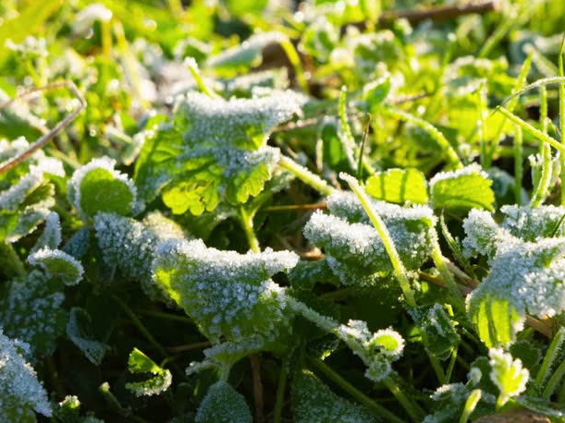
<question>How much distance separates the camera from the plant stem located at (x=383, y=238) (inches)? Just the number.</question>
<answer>8.5</answer>
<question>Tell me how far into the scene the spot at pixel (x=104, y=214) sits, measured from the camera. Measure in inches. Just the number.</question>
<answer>9.6</answer>
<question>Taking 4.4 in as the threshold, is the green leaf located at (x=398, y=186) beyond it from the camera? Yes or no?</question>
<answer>Yes.</answer>
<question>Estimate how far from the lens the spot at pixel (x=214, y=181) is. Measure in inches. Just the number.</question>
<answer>9.4</answer>
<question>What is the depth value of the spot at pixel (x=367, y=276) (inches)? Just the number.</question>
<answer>8.9</answer>
